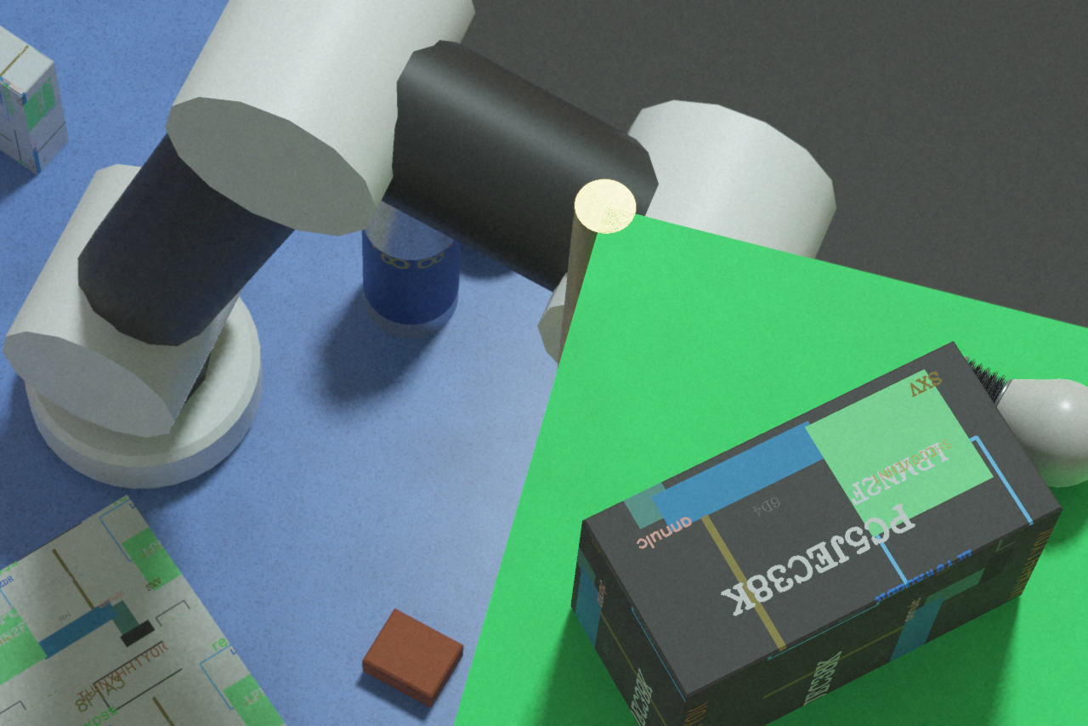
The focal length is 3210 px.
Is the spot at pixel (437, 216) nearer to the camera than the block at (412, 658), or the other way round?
The spot at pixel (437, 216)
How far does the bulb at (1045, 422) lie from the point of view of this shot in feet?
3.3 ft
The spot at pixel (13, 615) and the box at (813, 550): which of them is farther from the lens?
The spot at pixel (13, 615)
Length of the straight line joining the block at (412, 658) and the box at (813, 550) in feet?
2.0 ft
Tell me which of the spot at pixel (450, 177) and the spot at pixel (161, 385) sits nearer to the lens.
The spot at pixel (450, 177)
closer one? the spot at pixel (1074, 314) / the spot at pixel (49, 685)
The spot at pixel (49, 685)
